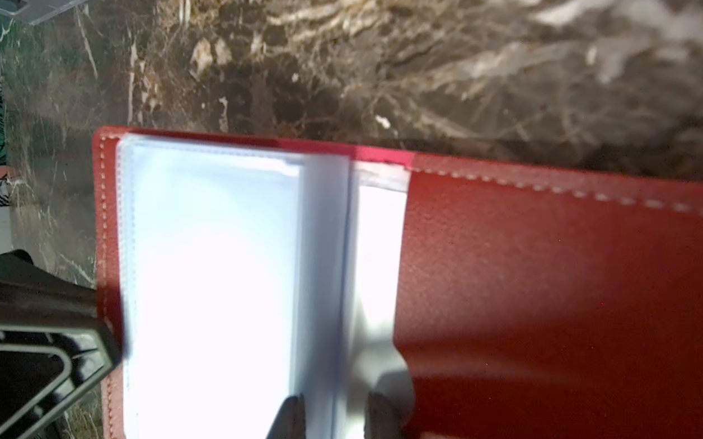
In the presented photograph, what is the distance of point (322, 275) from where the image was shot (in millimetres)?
95

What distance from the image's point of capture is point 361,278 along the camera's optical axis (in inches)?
3.70

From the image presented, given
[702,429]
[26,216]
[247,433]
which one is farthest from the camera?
[26,216]

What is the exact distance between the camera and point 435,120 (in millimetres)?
82

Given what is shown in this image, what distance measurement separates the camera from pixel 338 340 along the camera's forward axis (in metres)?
0.101

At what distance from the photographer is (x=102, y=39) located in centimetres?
20.4

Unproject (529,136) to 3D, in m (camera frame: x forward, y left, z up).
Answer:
(0.071, -0.033, 0.014)

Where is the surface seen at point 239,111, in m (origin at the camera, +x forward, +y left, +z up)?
(0.128, 0.040, 0.035)

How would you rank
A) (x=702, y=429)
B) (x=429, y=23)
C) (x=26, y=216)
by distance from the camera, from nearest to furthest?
(x=702, y=429), (x=429, y=23), (x=26, y=216)

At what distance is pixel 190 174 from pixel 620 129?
0.095 m

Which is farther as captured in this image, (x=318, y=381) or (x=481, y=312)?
(x=318, y=381)

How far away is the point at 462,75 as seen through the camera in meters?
0.078

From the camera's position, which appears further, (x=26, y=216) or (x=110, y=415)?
(x=26, y=216)

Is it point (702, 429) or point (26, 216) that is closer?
point (702, 429)

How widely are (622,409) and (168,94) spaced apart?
0.578 ft

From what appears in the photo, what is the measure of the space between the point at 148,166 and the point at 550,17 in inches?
4.01

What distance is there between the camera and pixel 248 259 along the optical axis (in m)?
0.097

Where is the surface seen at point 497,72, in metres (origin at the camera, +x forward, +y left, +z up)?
(0.073, -0.028, 0.027)

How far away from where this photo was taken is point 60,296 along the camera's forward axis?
0.124 m

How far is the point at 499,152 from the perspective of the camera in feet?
0.246

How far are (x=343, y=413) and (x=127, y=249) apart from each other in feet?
0.251

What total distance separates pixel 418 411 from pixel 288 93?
8.6 cm
